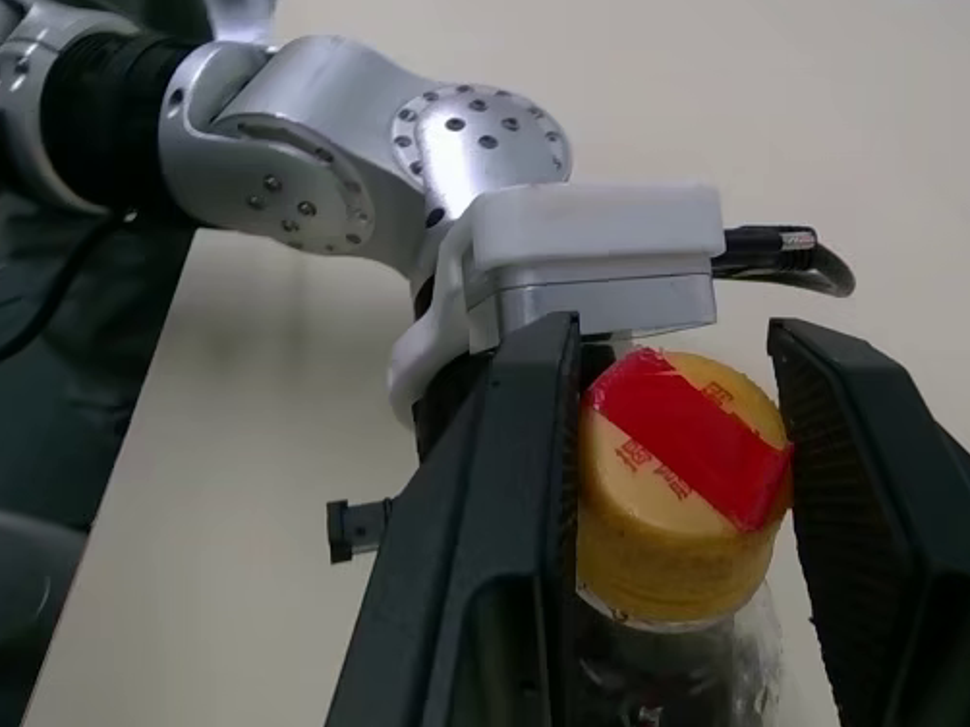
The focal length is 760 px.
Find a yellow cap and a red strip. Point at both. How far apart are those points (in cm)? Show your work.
Yellow cap: pixel (661, 557), depth ~ 8.1 cm
Red strip: pixel (644, 397), depth ~ 8.8 cm
Offset in the image plane ~ 1.6 cm
Depth offset = 8.8 - 8.1 = 0.7 cm
Distance = sqrt(offset in the image plane**2 + depth offset**2) = sqrt(1.6**2 + 0.7**2) = 1.7 cm
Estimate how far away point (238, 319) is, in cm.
31.4
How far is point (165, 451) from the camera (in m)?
0.27
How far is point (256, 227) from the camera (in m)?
0.24
